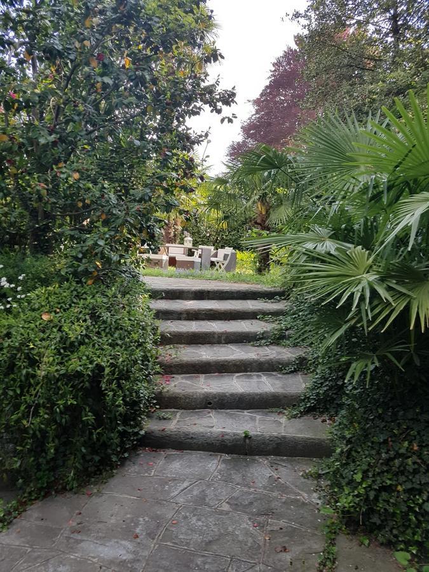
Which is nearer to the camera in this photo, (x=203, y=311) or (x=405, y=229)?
(x=405, y=229)

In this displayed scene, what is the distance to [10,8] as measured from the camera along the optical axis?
3.21 m

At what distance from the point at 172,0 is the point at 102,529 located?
433 centimetres

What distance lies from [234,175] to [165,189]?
2.15 feet

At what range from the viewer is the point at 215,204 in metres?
6.88

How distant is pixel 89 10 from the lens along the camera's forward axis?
3320 millimetres

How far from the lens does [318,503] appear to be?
2576mm

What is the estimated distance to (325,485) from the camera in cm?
275

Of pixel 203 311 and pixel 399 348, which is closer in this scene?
pixel 399 348

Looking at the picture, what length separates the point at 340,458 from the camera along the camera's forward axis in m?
2.58

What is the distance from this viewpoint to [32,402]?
8.51ft

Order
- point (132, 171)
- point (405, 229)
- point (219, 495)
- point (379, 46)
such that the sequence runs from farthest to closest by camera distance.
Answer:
point (379, 46), point (132, 171), point (219, 495), point (405, 229)

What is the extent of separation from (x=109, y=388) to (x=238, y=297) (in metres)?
3.59

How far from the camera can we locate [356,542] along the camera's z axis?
2.25 meters

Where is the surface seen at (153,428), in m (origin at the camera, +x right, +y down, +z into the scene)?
(-0.49, 1.16, 3.25)

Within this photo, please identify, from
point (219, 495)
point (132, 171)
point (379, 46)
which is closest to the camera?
point (219, 495)

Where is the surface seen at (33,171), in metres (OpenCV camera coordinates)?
(-1.60, -1.01, 3.54)

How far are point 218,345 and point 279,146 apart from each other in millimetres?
12104

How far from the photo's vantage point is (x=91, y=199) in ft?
11.2

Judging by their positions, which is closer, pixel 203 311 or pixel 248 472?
pixel 248 472

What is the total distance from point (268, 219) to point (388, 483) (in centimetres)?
573

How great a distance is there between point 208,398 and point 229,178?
7.36 ft

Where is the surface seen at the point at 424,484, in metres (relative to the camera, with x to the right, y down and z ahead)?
(1.11, 1.05, 2.12)
